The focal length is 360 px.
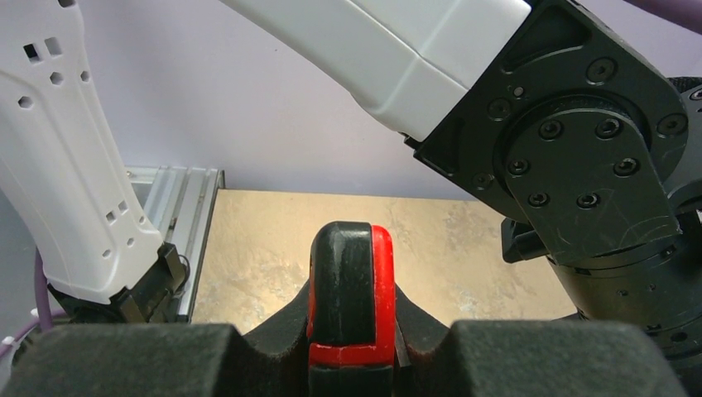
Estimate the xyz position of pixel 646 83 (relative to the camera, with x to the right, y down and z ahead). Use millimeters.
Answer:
(75, -31, 92)

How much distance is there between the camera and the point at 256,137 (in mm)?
563

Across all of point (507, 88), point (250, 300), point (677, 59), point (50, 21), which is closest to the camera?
point (507, 88)

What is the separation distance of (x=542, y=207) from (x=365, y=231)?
0.218 feet

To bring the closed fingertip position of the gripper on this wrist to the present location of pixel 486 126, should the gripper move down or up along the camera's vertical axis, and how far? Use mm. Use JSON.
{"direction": "up", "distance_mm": 49}

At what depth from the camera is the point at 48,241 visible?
0.230 meters

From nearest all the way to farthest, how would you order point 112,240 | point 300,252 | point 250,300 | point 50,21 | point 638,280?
point 638,280, point 50,21, point 112,240, point 250,300, point 300,252

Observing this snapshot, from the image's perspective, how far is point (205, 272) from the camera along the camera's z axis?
463 millimetres

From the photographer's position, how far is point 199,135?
0.548 m

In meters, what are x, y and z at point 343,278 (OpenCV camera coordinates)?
(-0.003, 0.015, 0.073)

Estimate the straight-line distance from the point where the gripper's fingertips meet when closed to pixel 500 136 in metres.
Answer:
0.076

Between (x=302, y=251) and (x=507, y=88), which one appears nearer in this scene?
(x=507, y=88)

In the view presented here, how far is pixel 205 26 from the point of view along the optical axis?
443mm

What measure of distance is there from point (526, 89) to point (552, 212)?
0.040 meters

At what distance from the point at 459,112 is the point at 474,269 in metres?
0.489

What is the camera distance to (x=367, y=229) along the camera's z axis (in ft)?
0.253

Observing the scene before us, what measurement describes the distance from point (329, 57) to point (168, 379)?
0.097 m

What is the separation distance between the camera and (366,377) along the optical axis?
0.069 metres

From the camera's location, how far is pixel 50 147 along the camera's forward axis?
0.618ft

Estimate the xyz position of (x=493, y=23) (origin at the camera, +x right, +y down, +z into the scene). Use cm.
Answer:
(3.5, -4.6, 9.1)

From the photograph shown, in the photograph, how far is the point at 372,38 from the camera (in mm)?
100

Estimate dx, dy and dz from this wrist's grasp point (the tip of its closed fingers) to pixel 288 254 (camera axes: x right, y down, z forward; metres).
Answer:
(-0.096, 0.045, 0.360)

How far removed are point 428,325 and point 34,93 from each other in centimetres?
21.0

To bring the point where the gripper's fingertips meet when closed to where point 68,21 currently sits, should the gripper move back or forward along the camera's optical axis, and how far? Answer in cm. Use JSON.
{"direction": "forward", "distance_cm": 2.9}

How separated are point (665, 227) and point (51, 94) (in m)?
0.264

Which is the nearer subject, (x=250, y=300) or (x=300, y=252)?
(x=250, y=300)

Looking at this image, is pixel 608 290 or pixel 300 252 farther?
pixel 300 252
